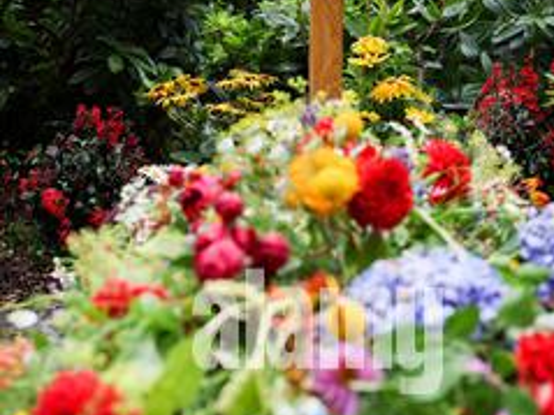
Give the depth of the purple flower at column 344, row 379 relative to the camera.
Options: 3.5 m | 2.0 m
Answer: 2.0 m
Let me know the depth of the spot at column 110, row 409.
Options: 1.1 m | 1.9 m
Answer: 1.9 m
How far apart, point to point, are the blue hydrangea at column 427, row 288 and the spot at column 288, row 369 in meters? Round it.
Answer: 0.2 m
